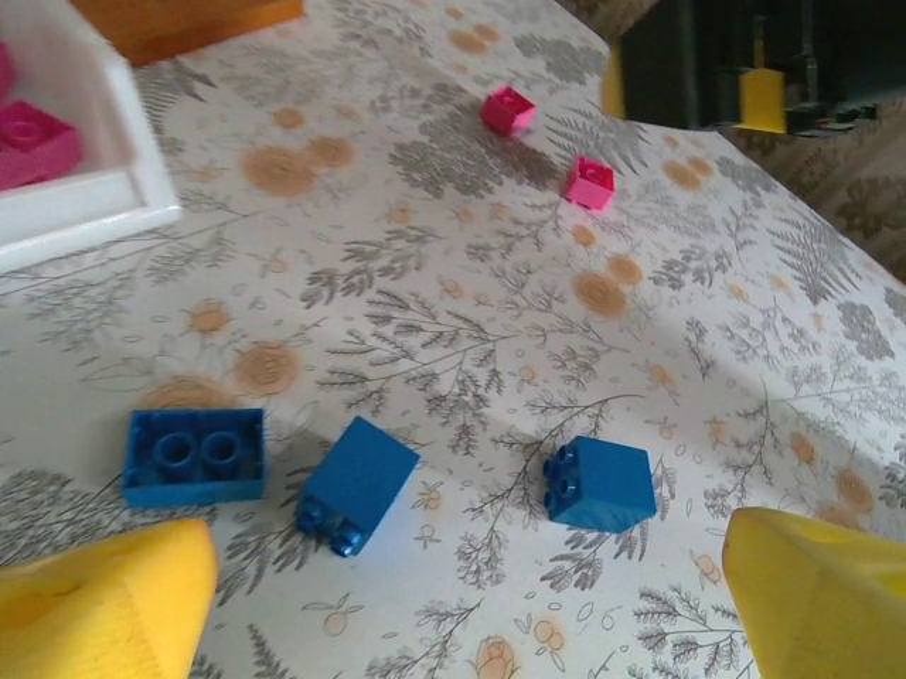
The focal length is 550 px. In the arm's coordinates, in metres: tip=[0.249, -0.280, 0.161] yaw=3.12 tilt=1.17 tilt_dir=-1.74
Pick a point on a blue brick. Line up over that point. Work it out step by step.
Blue brick: at (187, 456)
Spot straight below the gripper: (337, 675)
Error right in the picture: about -0.069 m
Error up in the picture: about 0.069 m
Picture right, in the arm's axes = (cos(yaw), sin(yaw)) = (cos(3.12), sin(3.12)) = (-1.000, 0.022)
Picture up, in the arm's axes = (-sin(yaw), cos(yaw)) = (-0.022, -1.000)
Move = error right * picture right + error up * picture up = -0.069 * (-1.000, 0.022) + 0.069 * (-0.022, -1.000) = (0.067, -0.071) m
Goal = tip + move = (0.249, -0.280) + (0.067, -0.071) = (0.316, -0.351) m
Distance to move = sqrt(0.067^2 + (-0.071)^2) = 0.098 m
Lined up to begin with (within 0.02 m)? 0.098 >= 0.02, so no
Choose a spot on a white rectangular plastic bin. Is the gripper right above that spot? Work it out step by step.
White rectangular plastic bin: at (118, 194)
Spot straight below the gripper: (337, 675)
Error right in the picture: about -0.127 m
Error up in the picture: about 0.170 m
Picture right, in the arm's axes = (cos(yaw), sin(yaw)) = (cos(3.12), sin(3.12)) = (-1.000, 0.022)
Picture up, in the arm's axes = (-sin(yaw), cos(yaw)) = (-0.022, -1.000)
Move = error right * picture right + error up * picture up = -0.127 * (-1.000, 0.022) + 0.170 * (-0.022, -1.000) = (0.123, -0.173) m
Goal = tip + move = (0.249, -0.280) + (0.123, -0.173) = (0.372, -0.453) m
Distance to move = sqrt(0.123^2 + (-0.173)^2) = 0.212 m
Lined up (within 0.02 m)? 0.212 >= 0.02, so no
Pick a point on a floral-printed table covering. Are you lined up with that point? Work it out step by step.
Floral-printed table covering: at (375, 258)
Spot straight below the gripper: (337, 675)
Error right in the picture: about -0.008 m, ignoring height (the point only appears right of the landing spot because of the viewpoint)
Error up in the picture: about 0.210 m
Picture right, in the arm's axes = (cos(yaw), sin(yaw)) = (cos(3.12), sin(3.12)) = (-1.000, 0.022)
Picture up, in the arm's axes = (-sin(yaw), cos(yaw)) = (-0.022, -1.000)
Move = error right * picture right + error up * picture up = -0.008 * (-1.000, 0.022) + 0.210 * (-0.022, -1.000) = (0.003, -0.210) m
Goal = tip + move = (0.249, -0.280) + (0.003, -0.210) = (0.252, -0.490) m
Distance to move = sqrt(0.003^2 + (-0.210)^2) = 0.210 m
Lined up (within 0.02 m)? 0.210 >= 0.02, so no
